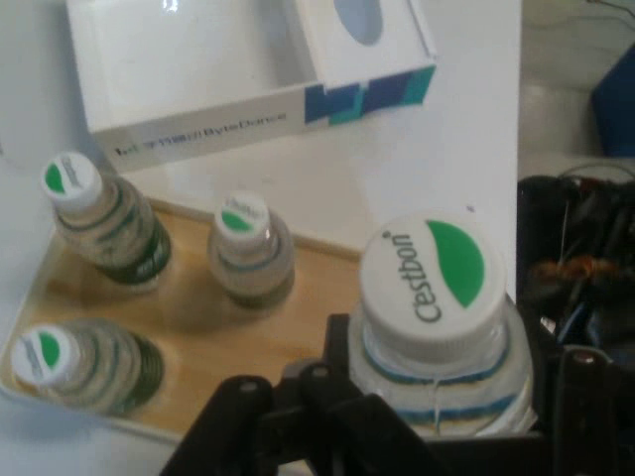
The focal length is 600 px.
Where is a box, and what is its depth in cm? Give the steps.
Position in the image: (247, 70)
Opposite edges: (80, 85), (428, 85)
Span in the image = 428 - 80 = 348 px
Physical span ≈ 31.8 cm
Depth = focal length · physical span / span in the image = 600 · 31.8 / 348 = 54.8 cm
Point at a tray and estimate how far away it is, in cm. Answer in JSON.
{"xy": [307, 297], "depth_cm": 53.2}
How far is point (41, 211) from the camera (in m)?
0.55
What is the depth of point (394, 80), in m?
0.53
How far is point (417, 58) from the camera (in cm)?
52.2
